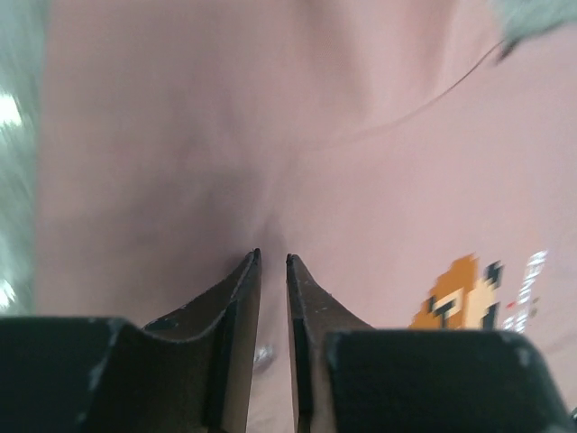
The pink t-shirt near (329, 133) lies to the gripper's right.
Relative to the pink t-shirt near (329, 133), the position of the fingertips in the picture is lower.
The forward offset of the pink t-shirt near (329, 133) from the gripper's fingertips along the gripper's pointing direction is 0.044 m.
